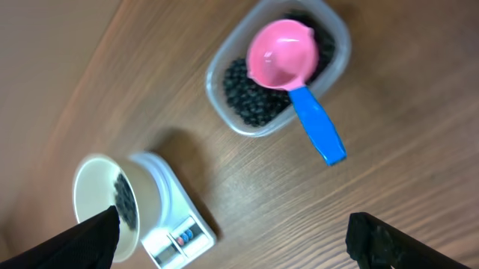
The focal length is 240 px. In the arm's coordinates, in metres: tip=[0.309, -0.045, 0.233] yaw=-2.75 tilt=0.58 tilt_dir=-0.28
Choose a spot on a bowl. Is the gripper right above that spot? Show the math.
Bowl: pixel (100, 168)
Going straight down, the gripper lands at: (325, 147)
Offset right in the picture ≈ -0.360 m
Offset up in the picture ≈ -0.052 m
Picture right, in the arm's axes = (cos(yaw), sin(yaw)) = (cos(-2.75), sin(-2.75)) = (-0.924, -0.382)
Picture up, in the arm's axes = (-sin(yaw), cos(yaw)) = (0.382, -0.924)
Move = offset right × picture right + offset up × picture up = -0.360 × (-0.924, -0.382) + (-0.052) × (0.382, -0.924) = (0.313, 0.186) m
New position = tip + move = (0.309, -0.045) + (0.313, 0.186) = (0.622, 0.141) m
Distance to move = √(0.313² + 0.186²) = 0.364 m
Lined up (within 0.02 m)? 0.364 ≥ 0.02, so no
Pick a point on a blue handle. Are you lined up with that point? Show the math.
Blue handle: pixel (319, 129)
Going straight down, the gripper lands at: (325, 147)
Offset right in the picture ≈ 0.006 m, after correcting for the viewing angle (in raw pixels, the point is left of the landing spot)
Offset up in the picture ≈ 0.028 m
Picture right, in the arm's axes = (cos(yaw), sin(yaw)) = (cos(-2.75), sin(-2.75)) = (-0.924, -0.382)
Picture up, in the arm's axes = (-sin(yaw), cos(yaw)) = (0.382, -0.924)
Move = offset right × picture right + offset up × picture up = 0.006 × (-0.924, -0.382) + 0.028 × (0.382, -0.924) = (0.005, -0.028) m
New position = tip + move = (0.309, -0.045) + (0.005, -0.028) = (0.314, -0.073) m
Distance to move = √(0.005² + (-0.028)²) = 0.028 m
Lined up (within 0.02 m)? 0.028 ≥ 0.02, so no
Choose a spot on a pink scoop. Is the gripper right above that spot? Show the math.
Pink scoop: pixel (281, 58)
Going straight down, the gripper lands at: (325, 147)
Offset right in the picture ≈ -0.041 m
Offset up in the picture ≈ 0.105 m
Picture right, in the arm's axes = (cos(yaw), sin(yaw)) = (cos(-2.75), sin(-2.75)) = (-0.924, -0.382)
Picture up, in the arm's axes = (-sin(yaw), cos(yaw)) = (0.382, -0.924)
Move = offset right × picture right + offset up × picture up = -0.041 × (-0.924, -0.382) + 0.105 × (0.382, -0.924) = (0.078, -0.081) m
New position = tip + move = (0.309, -0.045) + (0.078, -0.081) = (0.387, -0.126) m
Distance to move = √(0.078² + (-0.081)²) = 0.112 m
Lined up (within 0.02 m)? 0.112 ≥ 0.02, so no
